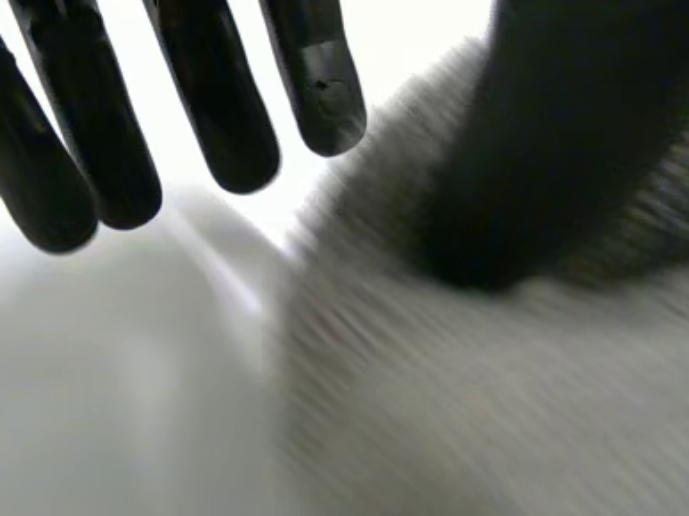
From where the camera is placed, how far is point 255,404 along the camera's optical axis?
21.6 cm

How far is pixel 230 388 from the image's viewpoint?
0.219m

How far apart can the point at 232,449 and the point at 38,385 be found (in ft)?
0.208

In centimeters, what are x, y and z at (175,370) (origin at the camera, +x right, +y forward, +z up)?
(-5.4, 21.9, -3.6)

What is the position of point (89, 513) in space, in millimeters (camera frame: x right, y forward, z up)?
(-69, 183, -69)

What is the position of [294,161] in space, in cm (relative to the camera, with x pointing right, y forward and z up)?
(-2.2, 30.4, 4.2)

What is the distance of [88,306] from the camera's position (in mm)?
230

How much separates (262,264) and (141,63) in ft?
0.509

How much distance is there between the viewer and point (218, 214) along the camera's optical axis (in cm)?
27.3

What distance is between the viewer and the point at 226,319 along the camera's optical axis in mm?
237

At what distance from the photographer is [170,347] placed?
0.737 feet

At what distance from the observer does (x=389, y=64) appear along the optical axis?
38.3cm

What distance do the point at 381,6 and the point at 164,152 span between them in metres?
0.206

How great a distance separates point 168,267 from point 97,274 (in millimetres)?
25

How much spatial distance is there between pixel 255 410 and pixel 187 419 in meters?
0.021

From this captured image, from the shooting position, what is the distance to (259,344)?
0.232m

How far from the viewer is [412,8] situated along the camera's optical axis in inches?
17.43

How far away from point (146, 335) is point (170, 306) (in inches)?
0.57
